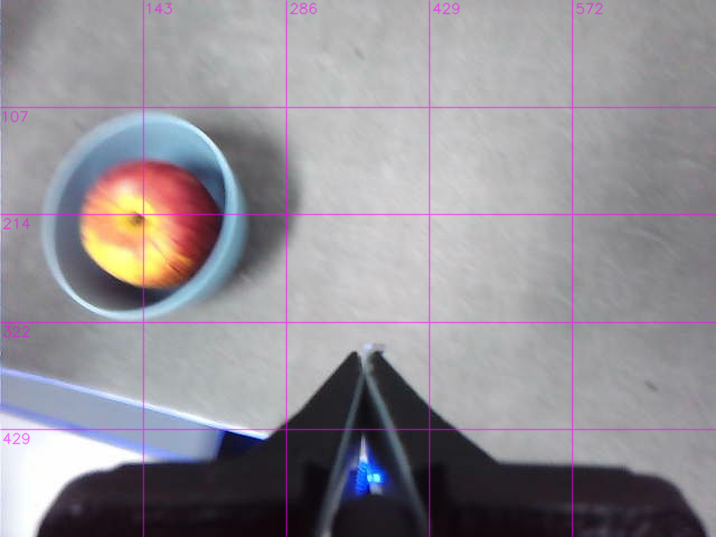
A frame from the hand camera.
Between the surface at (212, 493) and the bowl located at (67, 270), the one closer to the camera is the surface at (212, 493).
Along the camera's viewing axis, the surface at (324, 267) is 32.7 centimetres out.
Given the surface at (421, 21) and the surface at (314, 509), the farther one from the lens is the surface at (421, 21).
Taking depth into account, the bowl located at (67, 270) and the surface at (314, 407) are 26.8 centimetres apart.
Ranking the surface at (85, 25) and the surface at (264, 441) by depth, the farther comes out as the surface at (85, 25).
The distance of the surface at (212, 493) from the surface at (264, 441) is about 3.2 centimetres.
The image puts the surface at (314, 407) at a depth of 9.7 centimetres.
